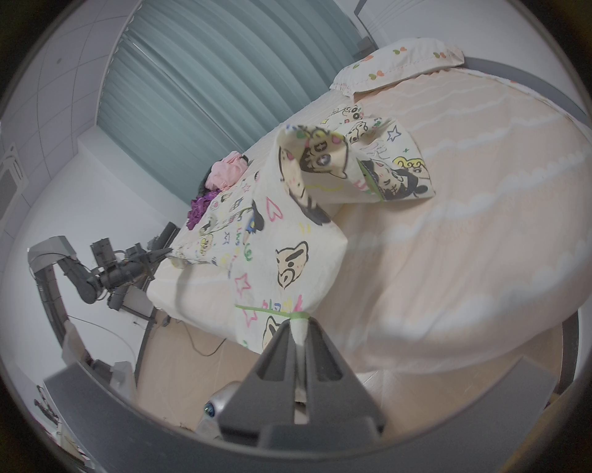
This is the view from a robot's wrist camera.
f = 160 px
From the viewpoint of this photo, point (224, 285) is 0.2 m away.
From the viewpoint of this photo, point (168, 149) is 1.6 m away.
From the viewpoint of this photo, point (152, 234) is 2.1 m away.
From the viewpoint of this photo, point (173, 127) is 1.4 m away.
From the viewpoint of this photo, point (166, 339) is 1.2 m away.
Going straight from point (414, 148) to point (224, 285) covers 0.3 m.
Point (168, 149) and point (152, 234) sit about 1.4 m from each other.
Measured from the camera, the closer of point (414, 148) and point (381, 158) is point (414, 148).
